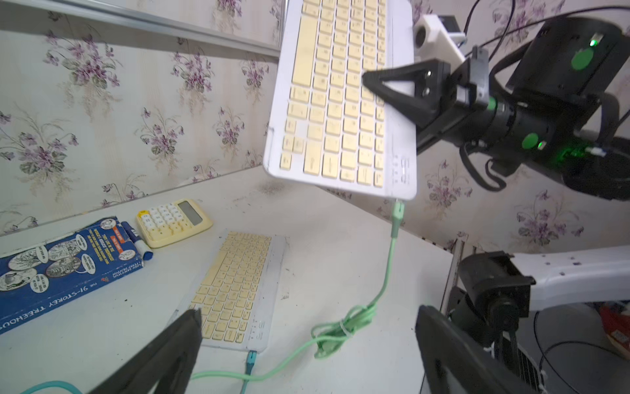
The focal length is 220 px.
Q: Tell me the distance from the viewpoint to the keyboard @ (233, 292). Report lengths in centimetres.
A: 38.2 cm
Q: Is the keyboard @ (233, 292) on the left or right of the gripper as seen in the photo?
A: left
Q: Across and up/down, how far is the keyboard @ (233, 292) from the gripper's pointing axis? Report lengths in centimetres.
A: 13.5 cm to the left, 22.6 cm down
